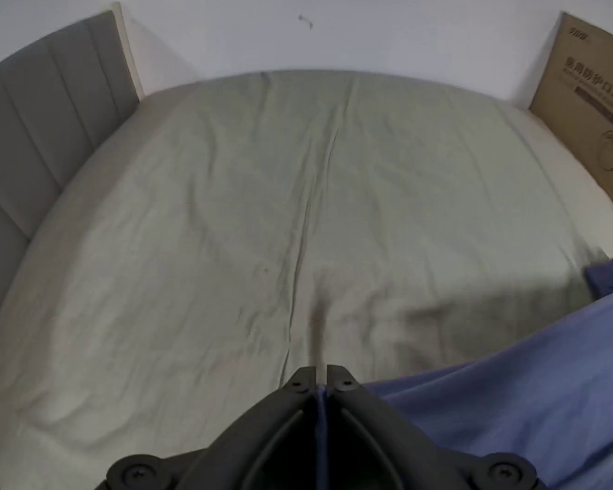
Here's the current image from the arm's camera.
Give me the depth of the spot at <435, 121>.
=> 50.4 centimetres from the camera.
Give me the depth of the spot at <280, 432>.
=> 6.3 centimetres from the camera.
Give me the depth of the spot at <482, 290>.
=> 25.7 centimetres from the camera.
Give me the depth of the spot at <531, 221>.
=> 32.5 centimetres from the camera.
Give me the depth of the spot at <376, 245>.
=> 29.6 centimetres from the camera.
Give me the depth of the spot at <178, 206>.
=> 34.6 centimetres from the camera.
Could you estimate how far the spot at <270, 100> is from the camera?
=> Looks like 55.1 centimetres.
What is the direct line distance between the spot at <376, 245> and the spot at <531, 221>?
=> roughly 29.2 centimetres
